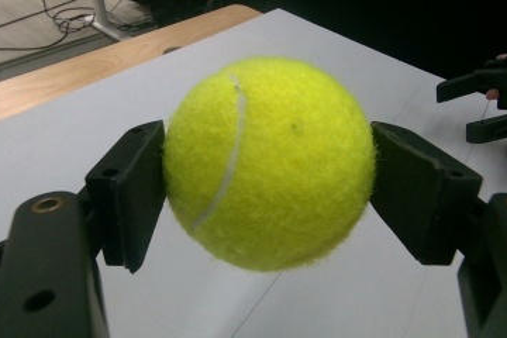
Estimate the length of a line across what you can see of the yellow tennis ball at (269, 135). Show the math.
Real span ≈ 5.4 cm
Edges: (269, 57), (269, 271)
Apparent span = 271 − 57 = 214 px
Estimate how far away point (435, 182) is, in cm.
7.5
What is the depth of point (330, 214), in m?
0.069
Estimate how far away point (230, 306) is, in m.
0.209
